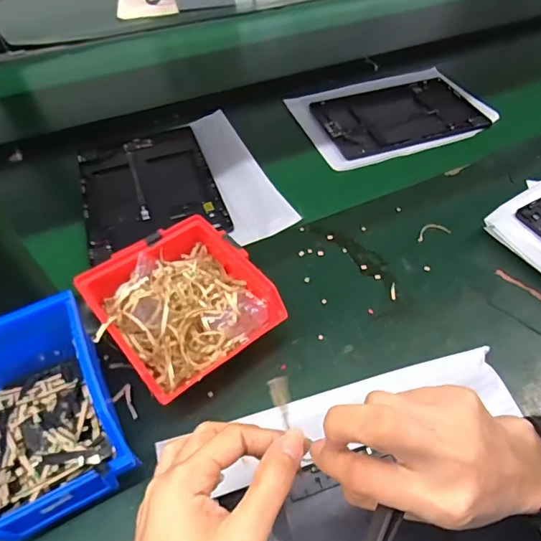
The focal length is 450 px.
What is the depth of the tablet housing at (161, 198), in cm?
56.5
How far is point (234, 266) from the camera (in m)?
0.358
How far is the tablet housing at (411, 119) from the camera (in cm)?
68.6
